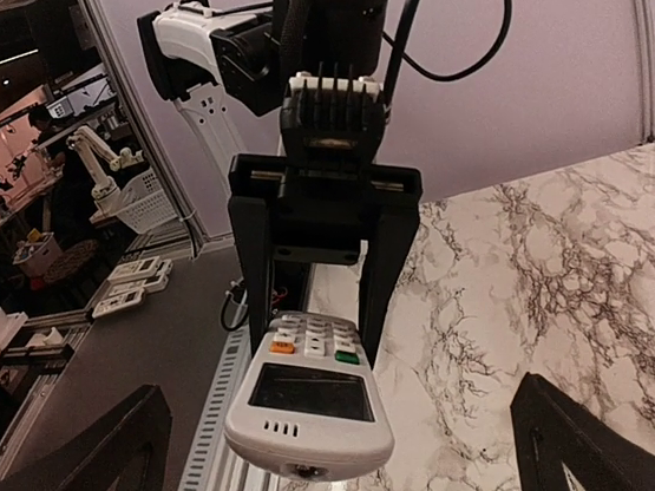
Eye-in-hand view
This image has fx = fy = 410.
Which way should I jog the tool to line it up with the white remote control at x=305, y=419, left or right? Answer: Left
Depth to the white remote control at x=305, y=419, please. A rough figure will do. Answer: About 4 inches
